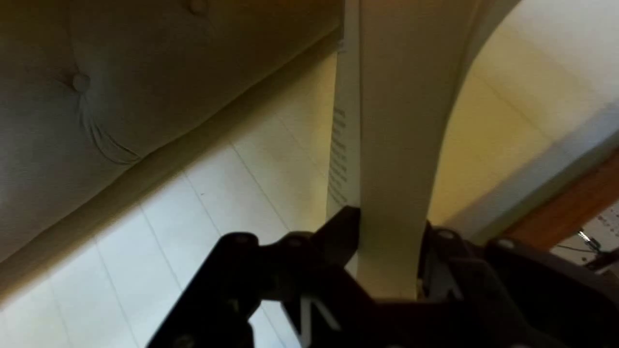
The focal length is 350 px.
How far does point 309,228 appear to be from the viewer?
137 mm

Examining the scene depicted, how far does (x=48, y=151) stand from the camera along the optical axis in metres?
0.383

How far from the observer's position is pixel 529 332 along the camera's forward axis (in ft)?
0.242

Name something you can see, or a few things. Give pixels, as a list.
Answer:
- book [406,121]

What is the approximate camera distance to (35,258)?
488mm

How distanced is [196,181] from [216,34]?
0.702ft

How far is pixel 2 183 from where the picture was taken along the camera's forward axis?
1.232ft

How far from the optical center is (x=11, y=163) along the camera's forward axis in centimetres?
37.5

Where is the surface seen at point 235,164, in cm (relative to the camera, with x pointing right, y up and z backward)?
(-11.2, 1.7, -51.6)

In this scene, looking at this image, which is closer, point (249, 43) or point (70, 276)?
point (249, 43)

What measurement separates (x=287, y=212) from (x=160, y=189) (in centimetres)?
19.9

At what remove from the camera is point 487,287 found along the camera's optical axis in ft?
0.304

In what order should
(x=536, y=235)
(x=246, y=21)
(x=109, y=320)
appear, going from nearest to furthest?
(x=536, y=235)
(x=246, y=21)
(x=109, y=320)

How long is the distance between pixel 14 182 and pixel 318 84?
388 millimetres

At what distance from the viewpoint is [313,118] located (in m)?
0.514

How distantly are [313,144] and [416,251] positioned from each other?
35.9 cm

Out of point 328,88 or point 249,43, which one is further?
point 328,88

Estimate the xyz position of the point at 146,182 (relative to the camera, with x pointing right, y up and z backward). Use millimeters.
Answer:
(-240, -10, -513)
